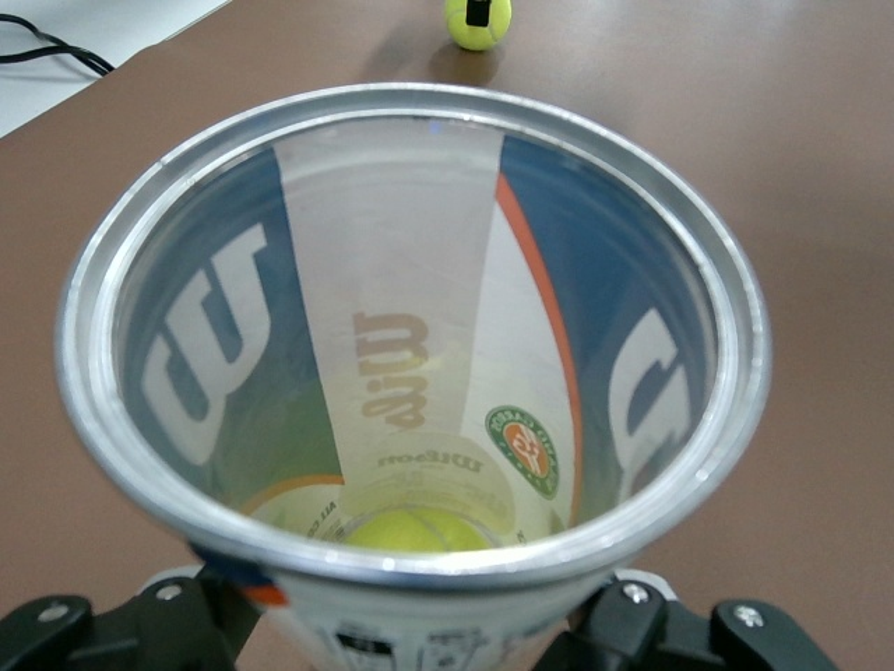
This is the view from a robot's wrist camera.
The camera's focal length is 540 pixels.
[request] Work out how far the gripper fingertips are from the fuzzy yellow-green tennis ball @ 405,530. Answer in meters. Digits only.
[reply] 0.060
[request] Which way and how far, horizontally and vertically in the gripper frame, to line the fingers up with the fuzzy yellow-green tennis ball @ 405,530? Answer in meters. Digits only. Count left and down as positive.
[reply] [0.008, 0.020]
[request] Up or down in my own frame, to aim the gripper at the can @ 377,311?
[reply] up
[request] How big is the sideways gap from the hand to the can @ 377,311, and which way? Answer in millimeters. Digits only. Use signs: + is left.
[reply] 12
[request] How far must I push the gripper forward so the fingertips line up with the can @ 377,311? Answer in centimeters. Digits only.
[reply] 0.9
